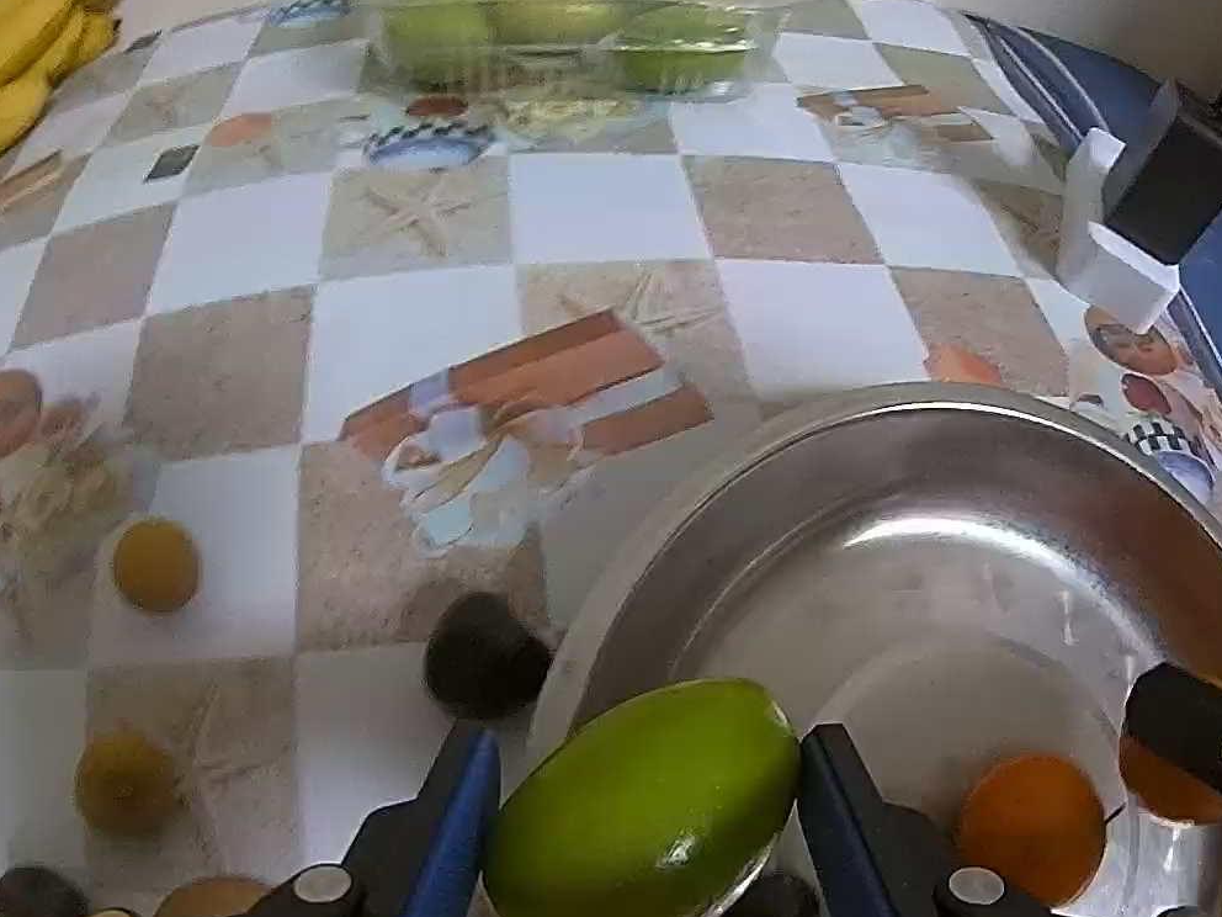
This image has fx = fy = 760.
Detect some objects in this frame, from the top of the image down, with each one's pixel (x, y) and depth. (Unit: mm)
orange fruit: [155, 570]; 163 mm
orange fruit: [126, 784]; 138 mm
orange fruit: [1035, 821]; 142 mm

